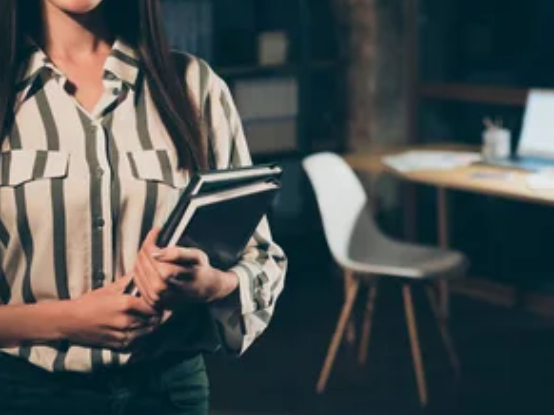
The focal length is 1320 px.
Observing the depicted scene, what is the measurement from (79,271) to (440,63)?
4.97 meters

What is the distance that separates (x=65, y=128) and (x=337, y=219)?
3.16 m

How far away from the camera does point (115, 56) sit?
5.53 ft

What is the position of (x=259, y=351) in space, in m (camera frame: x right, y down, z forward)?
(-0.07, 0.59, 5.44)

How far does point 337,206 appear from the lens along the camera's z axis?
4.79m

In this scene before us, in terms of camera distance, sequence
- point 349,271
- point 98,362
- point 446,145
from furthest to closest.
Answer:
point 446,145 > point 349,271 > point 98,362

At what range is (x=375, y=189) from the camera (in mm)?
6483

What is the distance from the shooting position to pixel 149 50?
169cm

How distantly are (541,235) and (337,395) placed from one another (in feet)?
5.73

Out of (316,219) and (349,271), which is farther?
(316,219)

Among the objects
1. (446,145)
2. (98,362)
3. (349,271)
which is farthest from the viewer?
(446,145)

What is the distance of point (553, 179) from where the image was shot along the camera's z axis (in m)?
4.73

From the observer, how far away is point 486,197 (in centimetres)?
623

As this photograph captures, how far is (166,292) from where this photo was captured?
1556 mm

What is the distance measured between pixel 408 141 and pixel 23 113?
497 cm

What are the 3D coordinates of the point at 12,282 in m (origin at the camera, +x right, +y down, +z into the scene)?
(-0.33, 0.09, 1.65)

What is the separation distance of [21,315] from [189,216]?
24 cm

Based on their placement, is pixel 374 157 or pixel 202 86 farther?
pixel 374 157

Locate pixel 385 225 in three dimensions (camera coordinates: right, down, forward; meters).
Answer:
(0.54, 0.09, 6.51)

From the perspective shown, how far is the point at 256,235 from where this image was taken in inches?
71.0

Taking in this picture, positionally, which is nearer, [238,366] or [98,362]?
[98,362]

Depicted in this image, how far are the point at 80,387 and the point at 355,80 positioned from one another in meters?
5.05

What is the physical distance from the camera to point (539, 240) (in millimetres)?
6168
